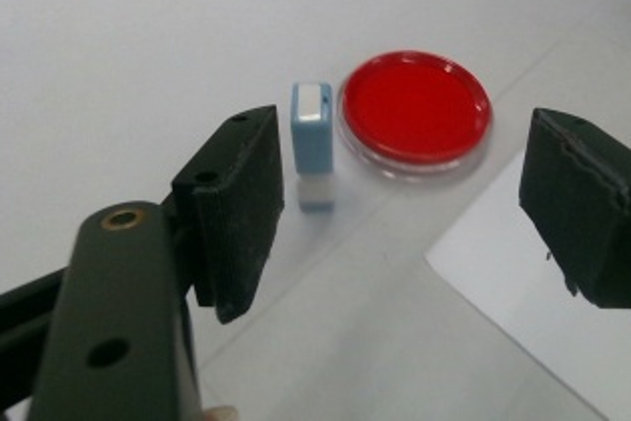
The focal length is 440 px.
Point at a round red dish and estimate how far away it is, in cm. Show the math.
Location: (417, 113)
Opposite edges: (341, 109), (489, 109)
Span in pixels = 489 - 341 = 148 px
Physical span ≈ 7.6 cm
Depth = focal length × physical span / span in pixels = 440 × 7.6 / 148 = 22.6 cm
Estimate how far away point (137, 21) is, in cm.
25.9
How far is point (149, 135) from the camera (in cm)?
21.4
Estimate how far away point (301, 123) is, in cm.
16.0
